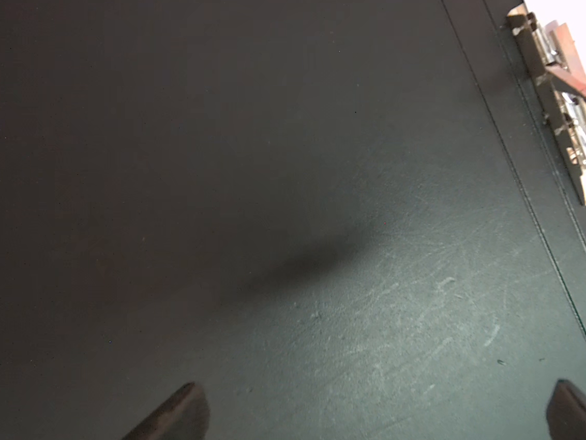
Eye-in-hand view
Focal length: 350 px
Please report the distance between the lens and the metal clip at pixel [566, 114]. I need it in cm. Round it. Just the number.
Answer: 14
Give me the depth of point [386, 221]. I need it in cm. Round it. Just the number.
Answer: 15
please estimate depth for point [392, 379]
I need it in cm. Round it. Just the number.
Answer: 16
I'm checking: point [13, 343] further than 7.5 centimeters from the camera? Reply YES or NO.
Answer: YES
